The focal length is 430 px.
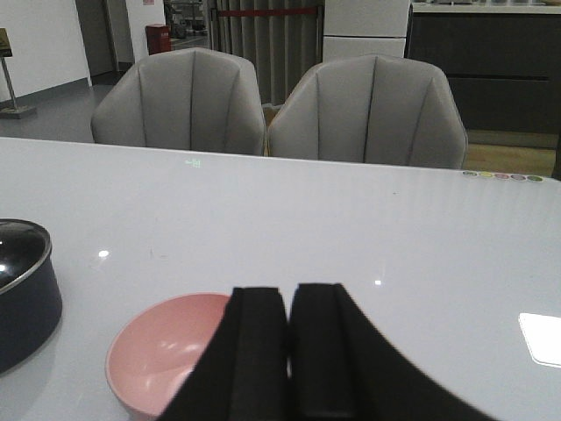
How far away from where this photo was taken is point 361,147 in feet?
3.789

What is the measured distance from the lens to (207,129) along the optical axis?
1222mm

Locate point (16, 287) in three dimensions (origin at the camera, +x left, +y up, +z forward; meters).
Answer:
(0.230, -0.076, 0.382)

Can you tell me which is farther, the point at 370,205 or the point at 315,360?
the point at 370,205

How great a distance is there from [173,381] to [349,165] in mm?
586

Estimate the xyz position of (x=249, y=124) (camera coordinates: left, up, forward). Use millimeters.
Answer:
(74, 193, 1108)

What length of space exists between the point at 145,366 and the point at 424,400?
370 mm

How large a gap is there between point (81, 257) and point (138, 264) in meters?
0.082

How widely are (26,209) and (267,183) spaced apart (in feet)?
1.328

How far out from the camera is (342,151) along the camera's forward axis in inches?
45.49

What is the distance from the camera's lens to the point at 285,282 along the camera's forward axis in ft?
1.737

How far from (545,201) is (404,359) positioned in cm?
76.5

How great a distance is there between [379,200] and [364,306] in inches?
10.84

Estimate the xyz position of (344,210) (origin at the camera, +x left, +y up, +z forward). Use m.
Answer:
(-0.107, -0.017, 0.697)

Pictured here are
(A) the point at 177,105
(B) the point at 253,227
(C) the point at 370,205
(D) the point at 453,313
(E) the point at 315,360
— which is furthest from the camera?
(A) the point at 177,105

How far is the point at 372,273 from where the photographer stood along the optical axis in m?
0.546

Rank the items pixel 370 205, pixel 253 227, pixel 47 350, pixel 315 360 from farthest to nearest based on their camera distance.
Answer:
pixel 370 205 → pixel 253 227 → pixel 47 350 → pixel 315 360

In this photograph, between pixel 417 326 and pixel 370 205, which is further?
pixel 370 205

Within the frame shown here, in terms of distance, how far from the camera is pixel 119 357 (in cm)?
36.2

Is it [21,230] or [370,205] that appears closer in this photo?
[21,230]

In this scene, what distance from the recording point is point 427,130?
3.397 ft

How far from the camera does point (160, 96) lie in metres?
1.224

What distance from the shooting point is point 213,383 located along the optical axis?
74 millimetres
